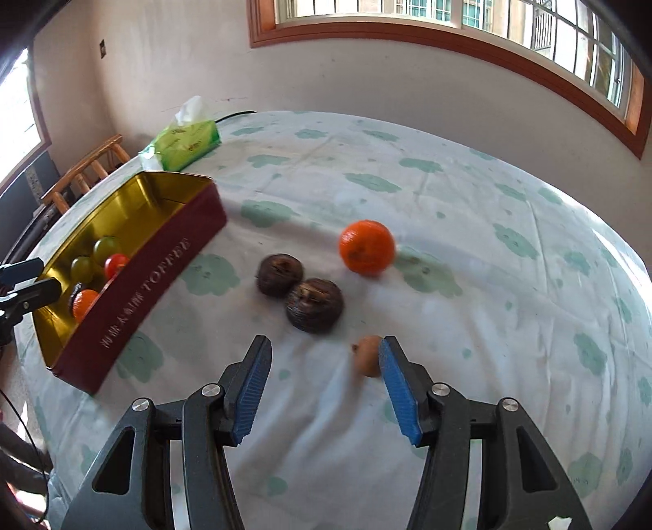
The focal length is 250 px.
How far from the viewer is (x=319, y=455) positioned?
11.8 centimetres

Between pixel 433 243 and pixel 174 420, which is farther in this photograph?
pixel 433 243

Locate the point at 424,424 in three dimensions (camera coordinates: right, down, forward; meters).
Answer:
(0.029, 0.043, 0.060)

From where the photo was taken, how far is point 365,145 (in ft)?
1.190

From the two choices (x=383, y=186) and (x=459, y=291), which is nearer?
(x=459, y=291)

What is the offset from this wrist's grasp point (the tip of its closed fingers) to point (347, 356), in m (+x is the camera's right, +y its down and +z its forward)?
(0.014, 0.015, 0.029)

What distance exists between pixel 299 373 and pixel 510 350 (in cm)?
16.1

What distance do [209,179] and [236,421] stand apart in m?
0.222

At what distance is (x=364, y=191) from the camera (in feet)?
0.872

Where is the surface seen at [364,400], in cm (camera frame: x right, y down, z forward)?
(2.4, 7.6, 13.9)

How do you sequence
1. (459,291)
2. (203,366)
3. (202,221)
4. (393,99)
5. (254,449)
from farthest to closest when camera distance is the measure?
(393,99) > (202,221) > (459,291) > (203,366) > (254,449)

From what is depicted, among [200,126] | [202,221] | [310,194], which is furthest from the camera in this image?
[200,126]

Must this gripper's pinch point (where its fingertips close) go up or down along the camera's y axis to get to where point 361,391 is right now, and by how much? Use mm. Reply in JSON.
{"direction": "down", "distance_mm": 35}

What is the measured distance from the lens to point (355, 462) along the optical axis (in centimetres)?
11.5

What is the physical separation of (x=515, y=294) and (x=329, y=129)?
0.411m

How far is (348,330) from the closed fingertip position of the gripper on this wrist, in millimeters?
44

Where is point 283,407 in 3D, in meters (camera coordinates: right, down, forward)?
(-0.025, 0.079, 0.137)

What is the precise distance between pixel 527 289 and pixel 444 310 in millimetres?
100

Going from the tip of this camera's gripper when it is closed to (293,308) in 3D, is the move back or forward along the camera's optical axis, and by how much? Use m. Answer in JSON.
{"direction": "forward", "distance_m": 0.032}

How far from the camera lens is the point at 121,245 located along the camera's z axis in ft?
0.775

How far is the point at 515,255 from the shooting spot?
0.211 meters

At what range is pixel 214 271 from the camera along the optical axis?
0.206 metres

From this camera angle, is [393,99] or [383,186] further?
[393,99]

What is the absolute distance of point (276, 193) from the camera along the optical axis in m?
0.275

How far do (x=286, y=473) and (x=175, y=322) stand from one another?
139 mm

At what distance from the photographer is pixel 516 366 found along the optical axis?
0.141 m

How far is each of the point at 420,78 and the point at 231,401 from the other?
34.88 inches
